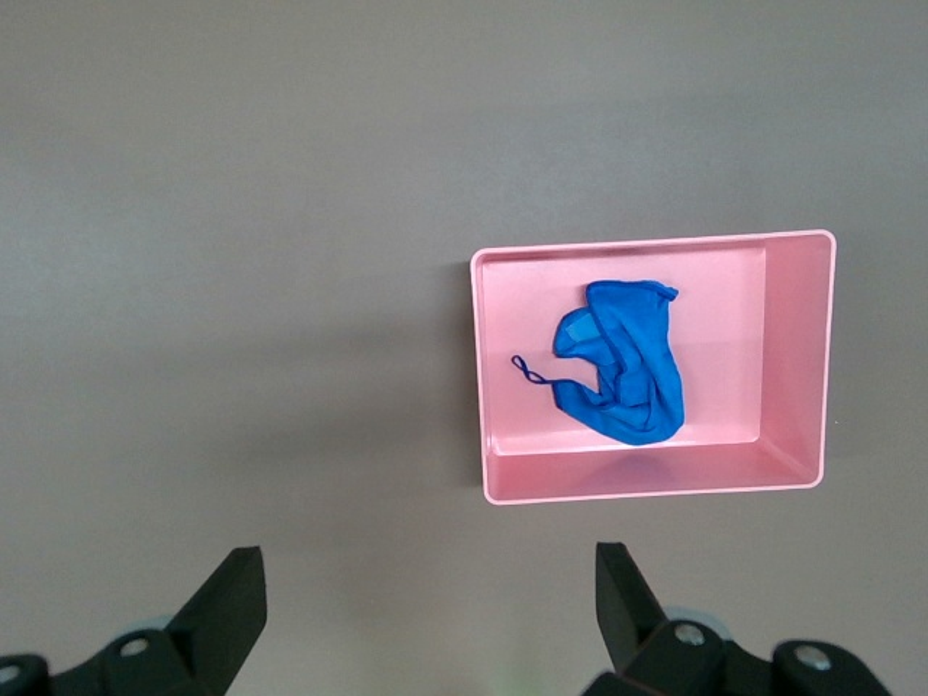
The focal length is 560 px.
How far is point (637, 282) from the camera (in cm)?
58.3
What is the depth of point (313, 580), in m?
0.663
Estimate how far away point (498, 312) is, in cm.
60.1
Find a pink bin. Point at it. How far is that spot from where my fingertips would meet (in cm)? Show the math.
Where the fingertips would meet: at (430, 554), depth ≈ 16.4 cm
Pink bin: at (751, 308), depth ≈ 59.5 cm
Forward = object depth - fingertip depth = 59.5 - 16.4 = 43.1 cm
Right of the fingertips ≈ 31.4 cm
Down from the fingertips ≈ -10.5 cm
Distance = √(forward² + right² + down²) = √(43.1² + 31.4² + (-10.5)²) = 54.3 cm
